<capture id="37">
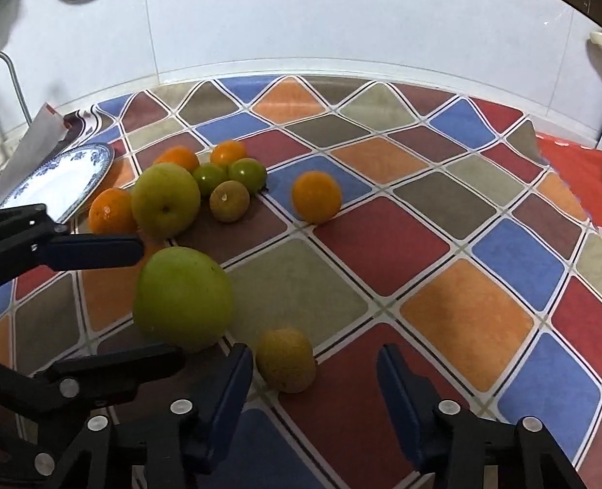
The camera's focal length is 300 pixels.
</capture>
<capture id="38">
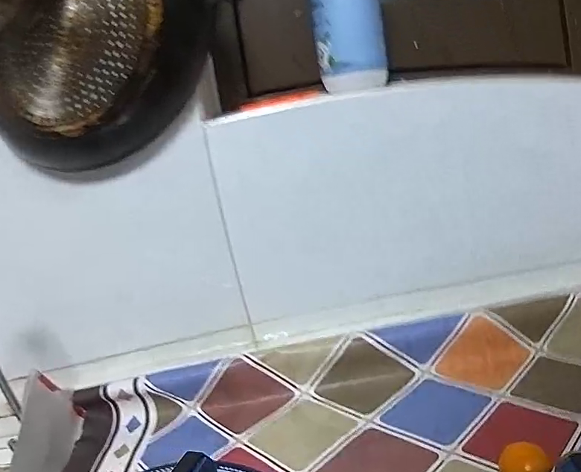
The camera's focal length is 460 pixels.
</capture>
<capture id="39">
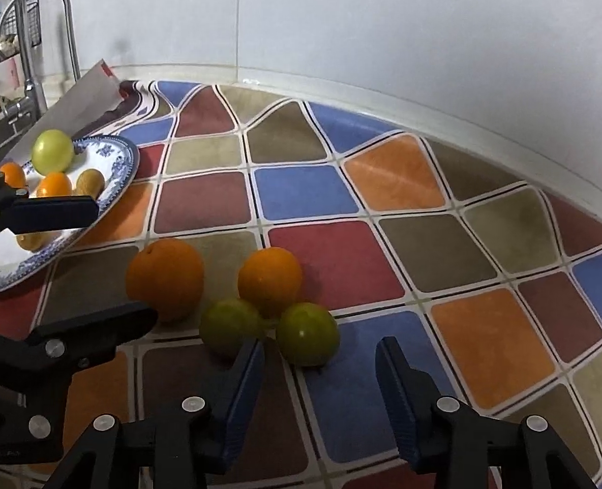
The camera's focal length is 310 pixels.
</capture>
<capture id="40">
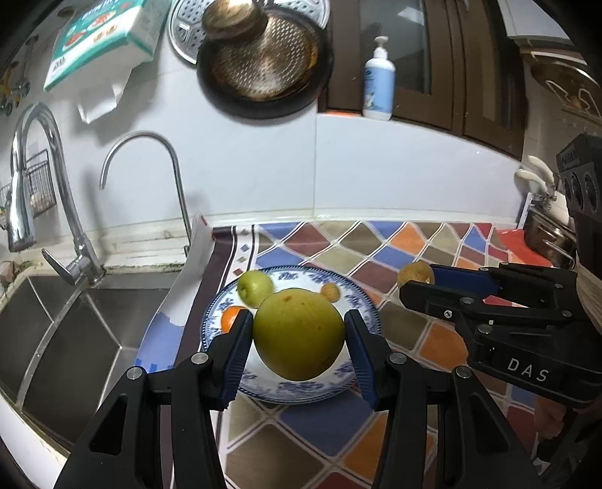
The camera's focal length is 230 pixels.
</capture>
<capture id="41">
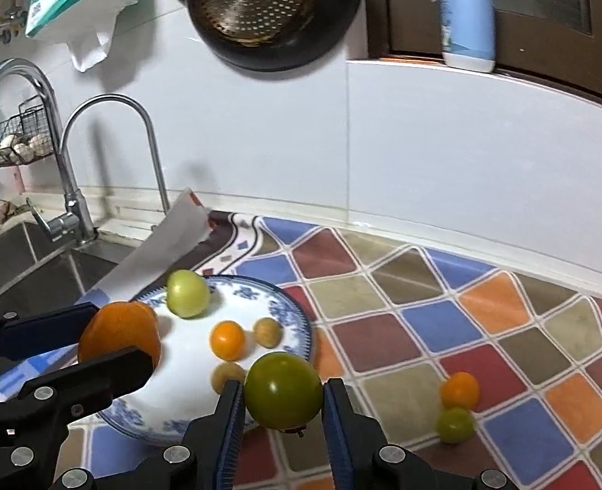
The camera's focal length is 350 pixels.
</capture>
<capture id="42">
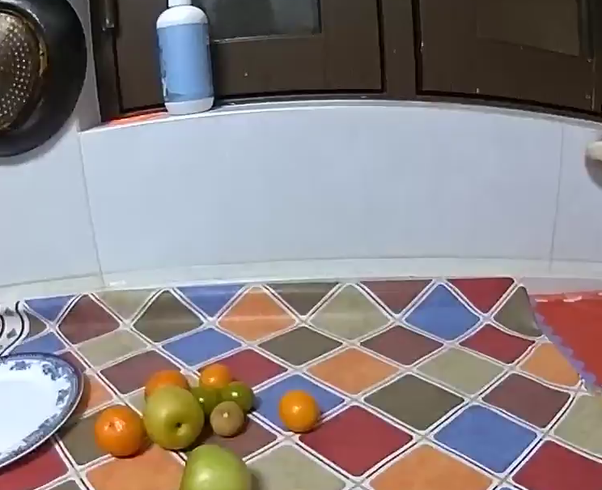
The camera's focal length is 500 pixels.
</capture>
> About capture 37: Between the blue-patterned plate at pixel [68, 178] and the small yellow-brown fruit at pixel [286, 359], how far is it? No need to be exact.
~34 centimetres
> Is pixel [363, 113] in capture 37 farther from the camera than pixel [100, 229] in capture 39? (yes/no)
Yes
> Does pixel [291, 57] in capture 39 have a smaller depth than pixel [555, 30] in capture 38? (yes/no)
Yes
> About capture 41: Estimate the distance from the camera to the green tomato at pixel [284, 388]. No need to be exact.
~10 centimetres
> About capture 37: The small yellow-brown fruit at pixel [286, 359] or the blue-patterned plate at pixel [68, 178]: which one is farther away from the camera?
The blue-patterned plate
